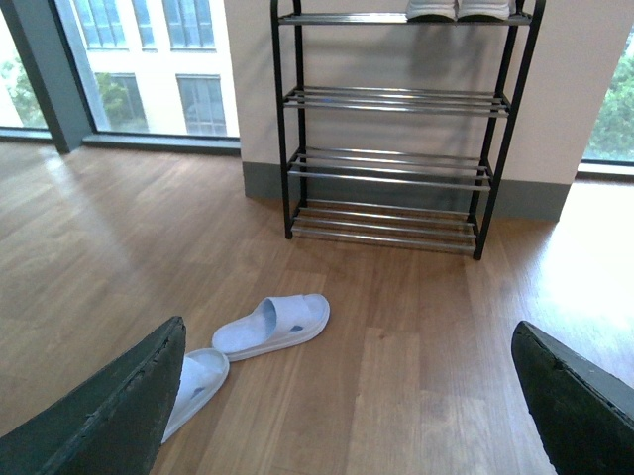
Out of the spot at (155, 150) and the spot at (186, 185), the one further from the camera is the spot at (155, 150).
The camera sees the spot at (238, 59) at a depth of 1.06m.
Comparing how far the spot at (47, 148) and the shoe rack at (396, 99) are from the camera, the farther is the spot at (47, 148).
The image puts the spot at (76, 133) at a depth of 1.68m.
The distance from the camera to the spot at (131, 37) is 1.55m.
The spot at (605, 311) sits 0.82m from the camera.
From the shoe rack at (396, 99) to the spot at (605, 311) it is 0.67m.
